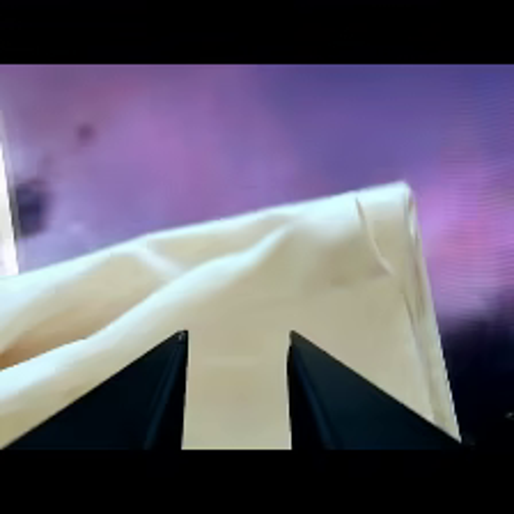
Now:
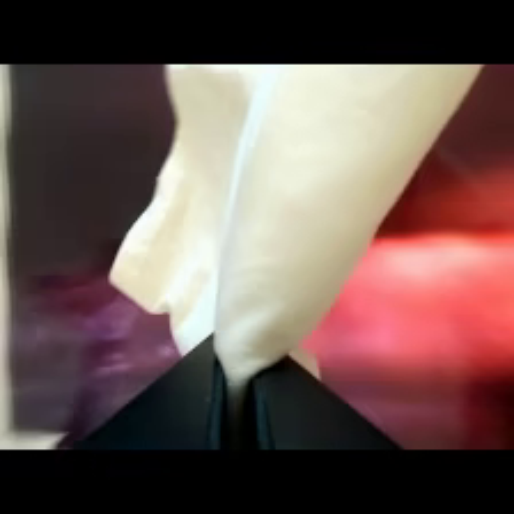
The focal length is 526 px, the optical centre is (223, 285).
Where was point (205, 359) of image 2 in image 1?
on the gripper
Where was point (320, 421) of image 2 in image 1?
on the gripper
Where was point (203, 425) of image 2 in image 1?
on the gripper
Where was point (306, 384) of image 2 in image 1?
on the gripper
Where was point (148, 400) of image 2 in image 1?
on the gripper
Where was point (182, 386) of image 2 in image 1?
on the gripper
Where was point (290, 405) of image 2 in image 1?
on the gripper
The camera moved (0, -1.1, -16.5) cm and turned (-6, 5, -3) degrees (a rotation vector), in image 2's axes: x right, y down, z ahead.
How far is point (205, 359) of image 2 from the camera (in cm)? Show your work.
Match in image 1: it moves with the camera, so can't triangulate
Estimated depth ≈ 14.1 cm
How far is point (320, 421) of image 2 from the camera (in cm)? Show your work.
Match in image 1: it moves with the camera, so can't triangulate
Estimated depth ≈ 10.7 cm
